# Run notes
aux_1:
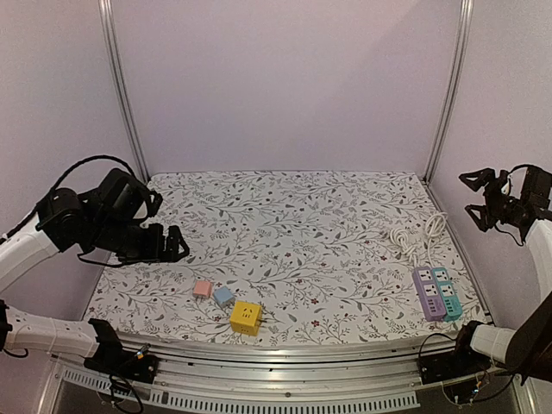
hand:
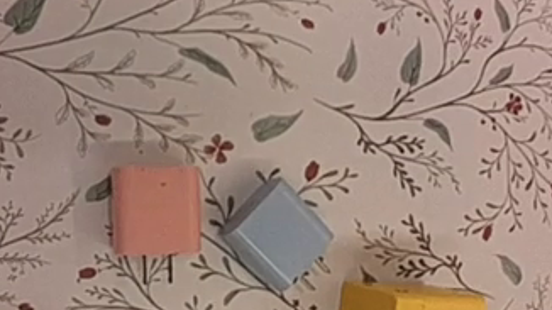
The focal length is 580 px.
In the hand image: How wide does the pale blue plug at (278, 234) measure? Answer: around 4.8 cm
